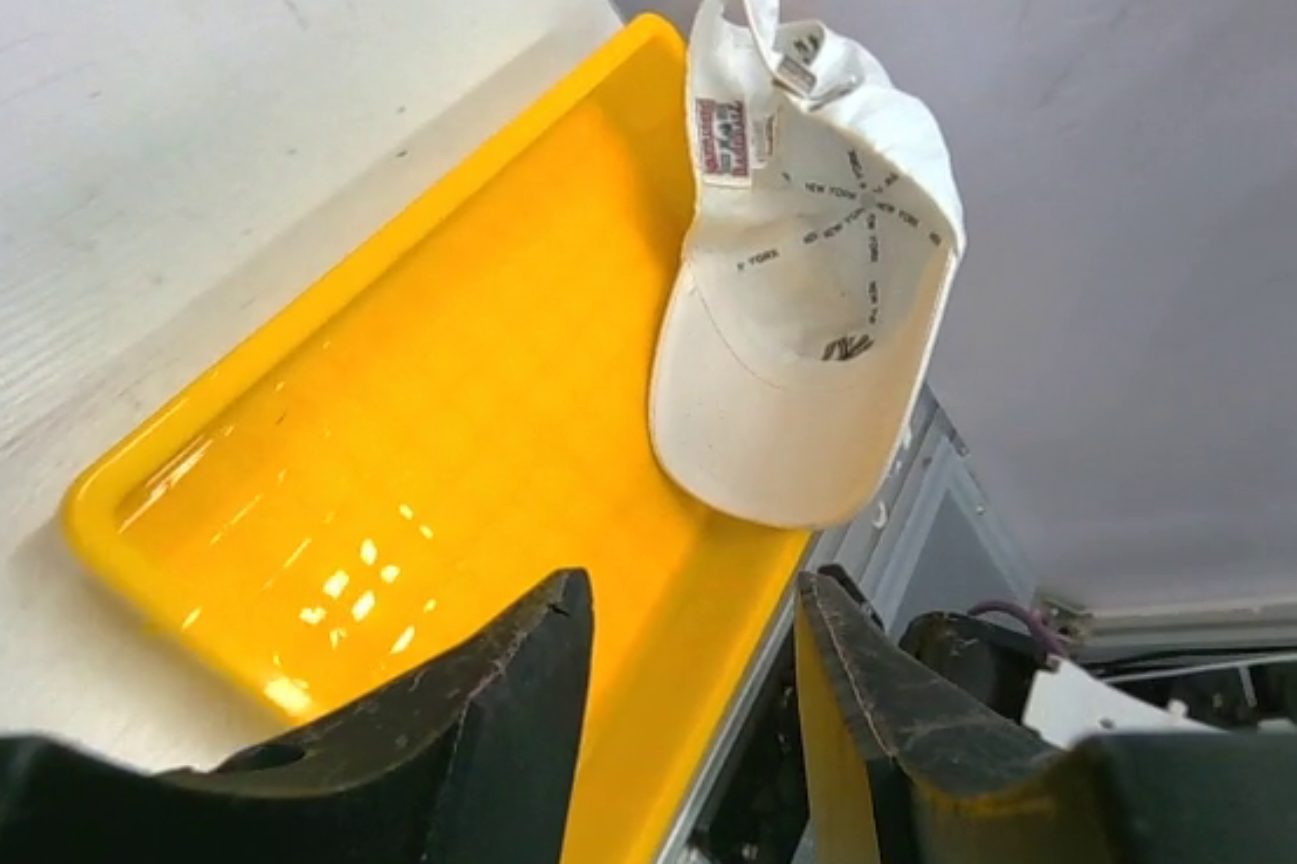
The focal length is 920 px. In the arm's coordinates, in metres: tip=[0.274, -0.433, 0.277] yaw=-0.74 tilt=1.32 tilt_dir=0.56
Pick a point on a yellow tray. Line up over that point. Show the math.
Yellow tray: pixel (438, 436)
Spot straight below the gripper: (243, 683)
Gap right in the image ≈ 0.082 m
Gap up in the image ≈ 0.118 m
Image right, in the arm's axes = (cos(yaw), sin(yaw)) = (cos(-0.74), sin(-0.74)) = (0.738, -0.674)
Image up, in the arm's axes = (-sin(yaw), cos(yaw)) = (0.674, 0.738)
Move = gap right × image right + gap up × image up = 0.082 × (0.738, -0.674) + 0.118 × (0.674, 0.738) = (0.140, 0.032) m
New position = tip + move = (0.274, -0.433) + (0.140, 0.032) = (0.414, -0.401) m
Distance to move = √(0.140² + 0.032²) = 0.144 m
Lined up to begin with (within 0.02 m)? 0.144 ≥ 0.02, so no
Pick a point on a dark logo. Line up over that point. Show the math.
Dark logo: pixel (848, 350)
Spot straight below the gripper: (243, 683)
Gap right in the image ≈ 0.281 m
Gap up in the image ≈ 0.208 m
Image right, in the arm's axes = (cos(yaw), sin(yaw)) = (cos(-0.74), sin(-0.74)) = (0.738, -0.674)
Image up, in the arm's axes = (-sin(yaw), cos(yaw)) = (0.674, 0.738)
Move = gap right × image right + gap up × image up = 0.281 × (0.738, -0.674) + 0.208 × (0.674, 0.738) = (0.348, -0.036) m
New position = tip + move = (0.274, -0.433) + (0.348, -0.036) = (0.622, -0.469) m
Distance to move = √(0.348² + (-0.036)²) = 0.350 m
Lined up to begin with (within 0.02 m)? 0.350 ≥ 0.02, so no
